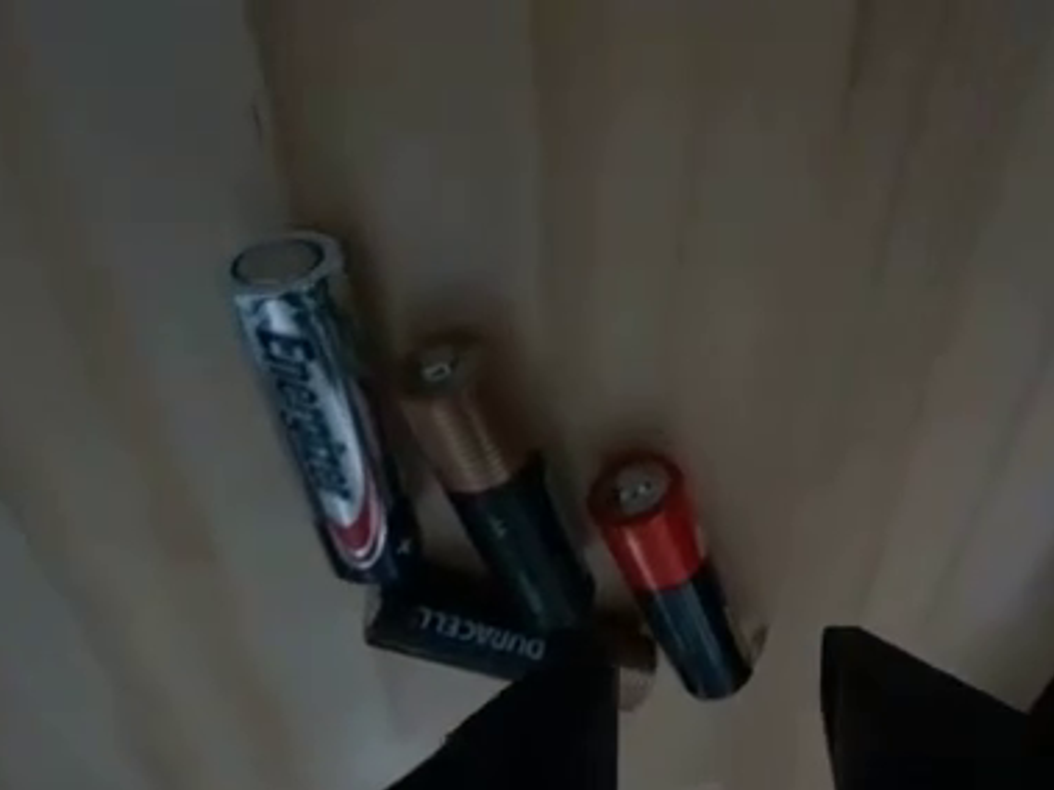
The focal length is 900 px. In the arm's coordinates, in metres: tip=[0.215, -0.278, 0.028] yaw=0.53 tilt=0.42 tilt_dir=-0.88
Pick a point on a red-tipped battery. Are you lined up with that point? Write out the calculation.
Red-tipped battery: pixel (671, 579)
Going straight down, the gripper lands at: (684, 494)
Error right in the image: about -0.002 m
Error up in the image: about -0.013 m
Image right, in the arm's axes = (cos(yaw), sin(yaw)) = (cos(0.53), sin(0.53)) = (0.863, 0.506)
Image up, in the arm's axes = (-sin(yaw), cos(yaw)) = (-0.506, 0.863)
Move = error right * image right + error up * image up = -0.002 * (0.863, 0.506) + (-0.013) * (-0.506, 0.863) = (0.005, -0.012) m
Target = tip + move = (0.215, -0.278) + (0.005, -0.012) = (0.220, -0.290) m
Length of the move = sqrt(0.005^2 + (-0.012)^2) = 0.013 m
Lined up (within 0.02 m)? 0.013 < 0.02, so yes
